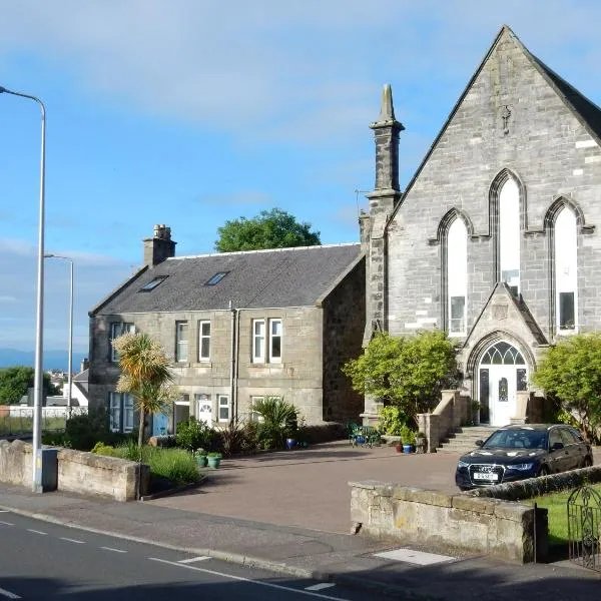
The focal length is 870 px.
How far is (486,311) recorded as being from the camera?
30703 millimetres

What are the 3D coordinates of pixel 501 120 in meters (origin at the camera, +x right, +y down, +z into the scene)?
(7.25, -6.49, 31.53)

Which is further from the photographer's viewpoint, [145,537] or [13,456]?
[13,456]

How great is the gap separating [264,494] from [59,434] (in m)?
11.2

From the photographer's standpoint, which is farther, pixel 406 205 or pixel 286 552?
pixel 406 205

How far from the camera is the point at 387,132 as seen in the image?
113 feet

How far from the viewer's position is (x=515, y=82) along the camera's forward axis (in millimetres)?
31438

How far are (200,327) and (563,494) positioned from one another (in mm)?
24986

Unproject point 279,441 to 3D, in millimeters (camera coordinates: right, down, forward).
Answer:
(-709, 4860, 30172)

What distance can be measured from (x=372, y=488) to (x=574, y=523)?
10.6ft

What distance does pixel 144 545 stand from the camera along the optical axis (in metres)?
14.6

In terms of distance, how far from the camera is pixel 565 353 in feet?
92.2

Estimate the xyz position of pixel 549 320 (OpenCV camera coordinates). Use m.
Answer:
(8.56, 0.67, 30.05)

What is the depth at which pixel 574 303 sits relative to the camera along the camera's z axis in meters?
29.7

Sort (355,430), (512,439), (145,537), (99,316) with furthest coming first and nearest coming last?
(99,316), (355,430), (512,439), (145,537)

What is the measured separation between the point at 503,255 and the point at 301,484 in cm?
1365

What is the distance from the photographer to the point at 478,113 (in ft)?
105

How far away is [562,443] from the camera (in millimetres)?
19688

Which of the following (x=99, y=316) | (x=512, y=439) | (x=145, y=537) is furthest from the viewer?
(x=99, y=316)

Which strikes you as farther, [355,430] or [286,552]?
[355,430]

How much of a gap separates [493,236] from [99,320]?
20.8 metres

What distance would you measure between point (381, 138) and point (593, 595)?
26076 mm

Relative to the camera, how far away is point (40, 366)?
71.2ft
